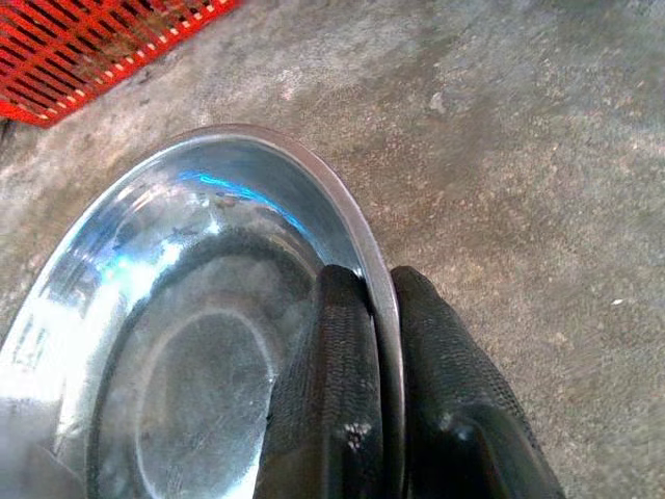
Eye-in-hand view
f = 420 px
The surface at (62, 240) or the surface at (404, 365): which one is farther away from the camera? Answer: surface at (62, 240)
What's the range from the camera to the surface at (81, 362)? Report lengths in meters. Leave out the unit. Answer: 0.165
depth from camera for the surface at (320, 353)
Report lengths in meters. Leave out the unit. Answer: 0.065
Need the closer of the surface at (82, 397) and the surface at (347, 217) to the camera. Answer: surface at (347, 217)
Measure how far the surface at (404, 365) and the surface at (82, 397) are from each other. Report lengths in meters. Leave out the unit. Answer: 0.148
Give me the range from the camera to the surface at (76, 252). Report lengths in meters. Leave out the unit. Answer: 0.162
